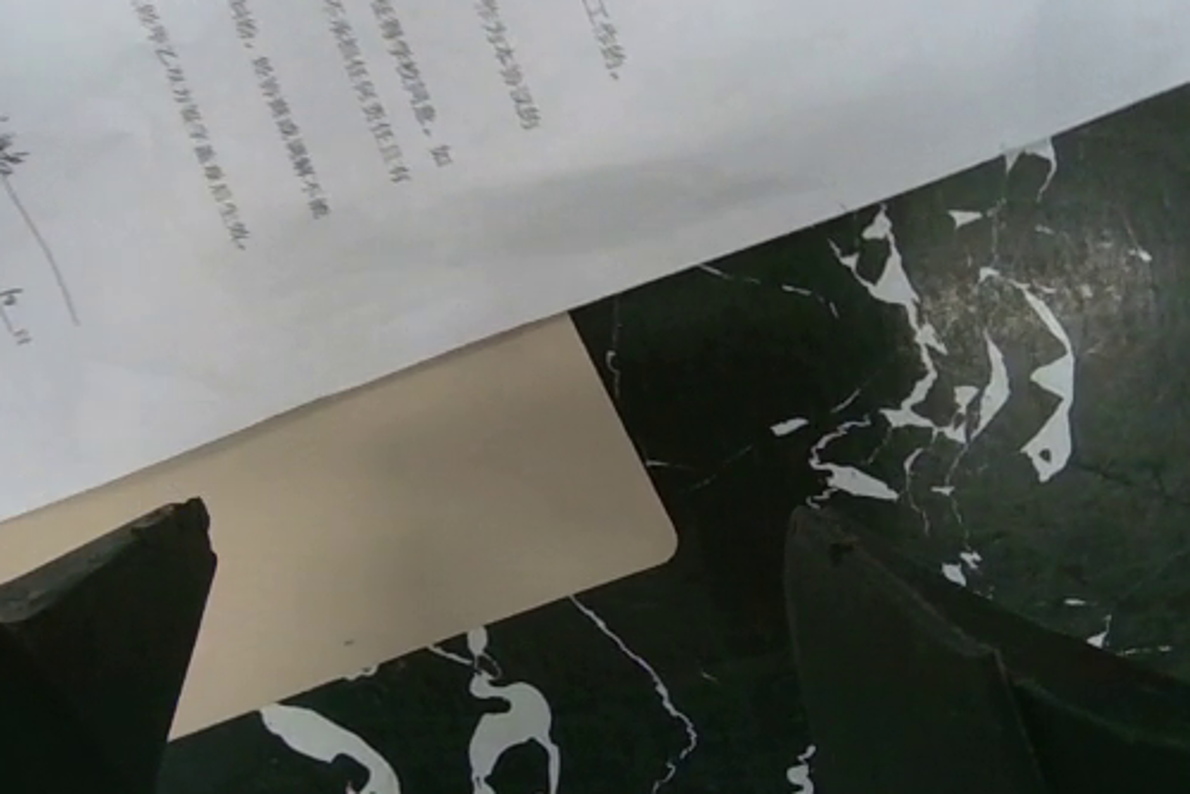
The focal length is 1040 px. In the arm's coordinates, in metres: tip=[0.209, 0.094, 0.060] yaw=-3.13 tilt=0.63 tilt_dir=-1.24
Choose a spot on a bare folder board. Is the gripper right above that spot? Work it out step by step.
Bare folder board: pixel (432, 501)
Going straight down, the gripper lands at: (554, 436)
Gap right in the image: about -0.024 m
Gap up in the image: about -0.015 m
Image right, in the arm's axes = (cos(yaw), sin(yaw)) = (cos(-3.13), sin(-3.13)) = (-1.000, -0.012)
Image up, in the arm's axes = (-sin(yaw), cos(yaw)) = (0.012, -1.000)
Move = gap right * image right + gap up * image up = -0.024 * (-1.000, -0.012) + (-0.015) * (0.012, -1.000) = (0.024, 0.015) m
Goal = tip + move = (0.209, 0.094) + (0.024, 0.015) = (0.233, 0.109) m
Length of the move = sqrt(0.024^2 + 0.015^2) = 0.028 m
Lined up (within 0.02 m)? 0.028 >= 0.02, so no
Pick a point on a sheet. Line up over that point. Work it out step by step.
Sheet: pixel (151, 120)
Going straight down, the gripper lands at: (554, 436)
Gap right in the image: about -0.074 m
Gap up in the image: about 0.058 m
Image right, in the arm's axes = (cos(yaw), sin(yaw)) = (cos(-3.13), sin(-3.13)) = (-1.000, -0.012)
Image up, in the arm's axes = (-sin(yaw), cos(yaw)) = (0.012, -1.000)
Move = gap right * image right + gap up * image up = -0.074 * (-1.000, -0.012) + 0.058 * (0.012, -1.000) = (0.075, -0.057) m
Goal = tip + move = (0.209, 0.094) + (0.075, -0.057) = (0.284, 0.037) m
Length of the move = sqrt(0.075^2 + (-0.057)^2) = 0.094 m
Lined up before the move (within 0.02 m)? 0.094 >= 0.02, so no
